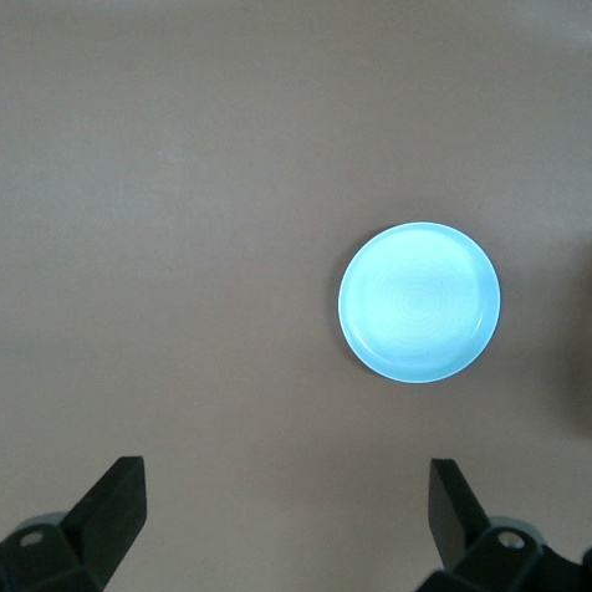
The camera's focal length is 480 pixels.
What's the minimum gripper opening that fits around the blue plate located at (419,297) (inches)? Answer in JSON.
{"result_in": 7.2}

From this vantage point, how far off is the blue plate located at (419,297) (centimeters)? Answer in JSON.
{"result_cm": 56.1}

